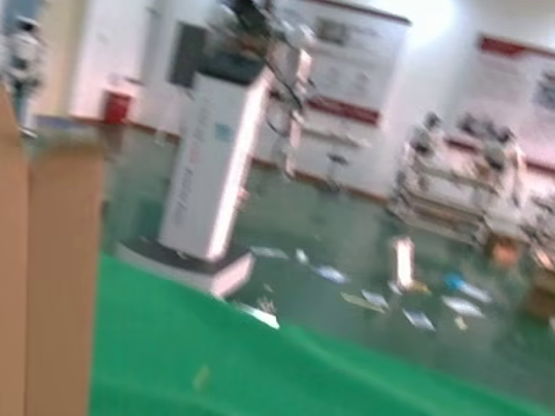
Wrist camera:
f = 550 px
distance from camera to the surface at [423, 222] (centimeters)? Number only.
678.2
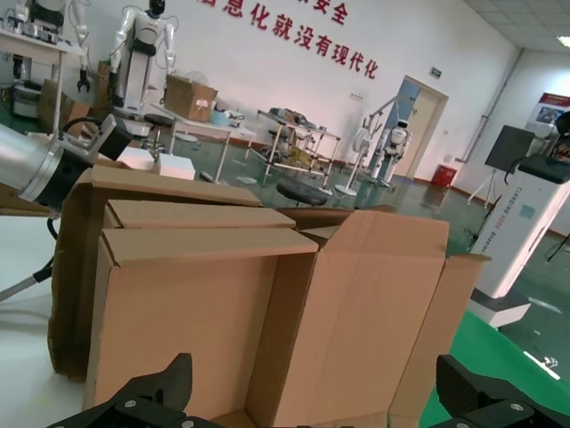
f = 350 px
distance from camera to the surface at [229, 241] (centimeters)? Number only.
28.6
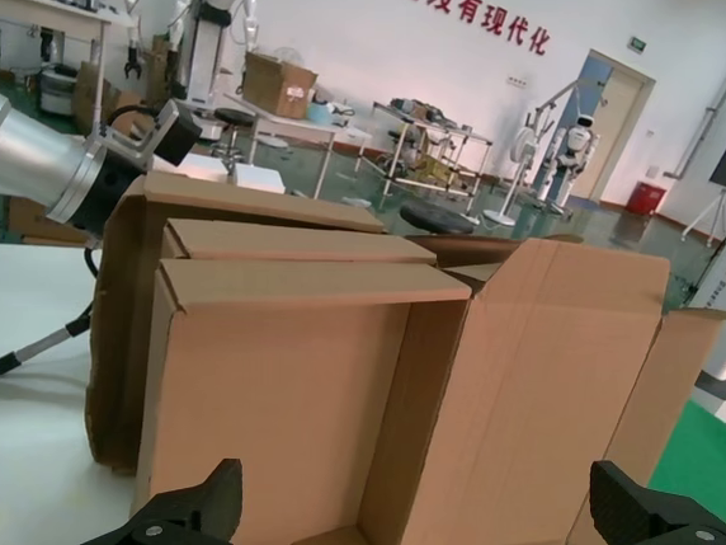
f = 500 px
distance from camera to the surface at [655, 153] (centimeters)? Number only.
686.6
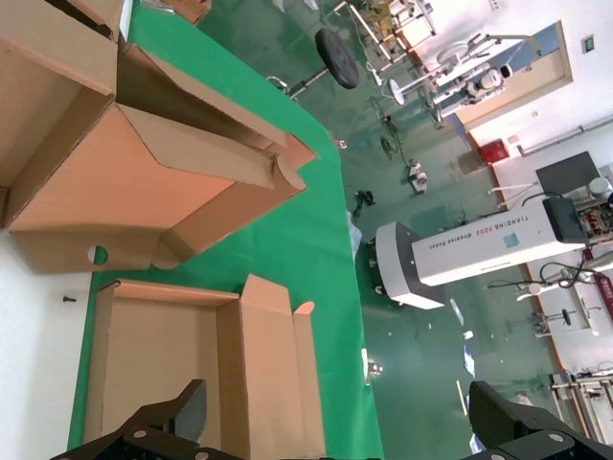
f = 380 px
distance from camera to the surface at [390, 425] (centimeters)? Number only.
216.1
